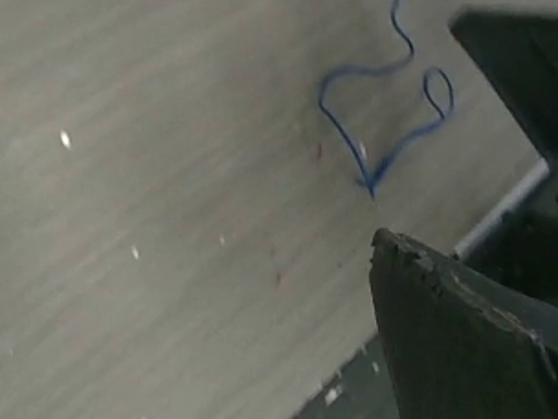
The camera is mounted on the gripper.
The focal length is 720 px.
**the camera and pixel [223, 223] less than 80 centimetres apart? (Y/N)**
Y.

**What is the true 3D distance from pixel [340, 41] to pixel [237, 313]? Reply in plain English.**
Pixel [340, 41] and pixel [237, 313] sit about 16.2 centimetres from each other.

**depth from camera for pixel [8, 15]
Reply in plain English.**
Pixel [8, 15] appears at a camera distance of 28.0 centimetres.

